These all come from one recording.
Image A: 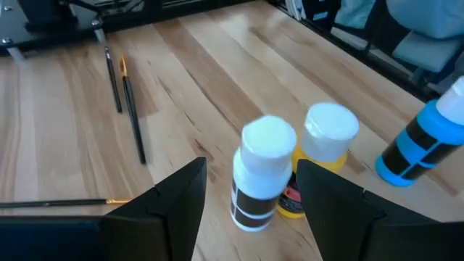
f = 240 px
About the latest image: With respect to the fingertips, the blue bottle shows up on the right side of the frame.
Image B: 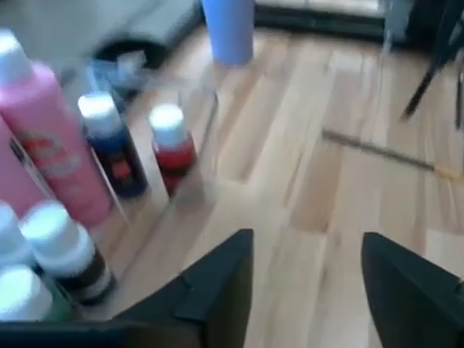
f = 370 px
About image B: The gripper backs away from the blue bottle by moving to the right.
